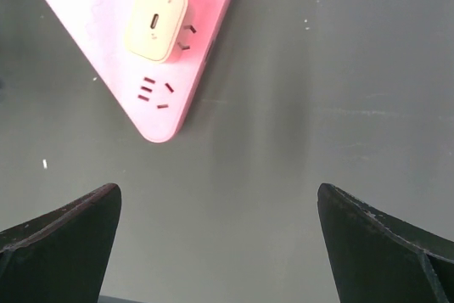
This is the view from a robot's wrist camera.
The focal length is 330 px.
Which lateral direction should the end effector move to get clear of the yellow plug?
Right
Would the fingertips overshoot the yellow plug if the gripper advanced 5 centimeters? Yes or no?
No
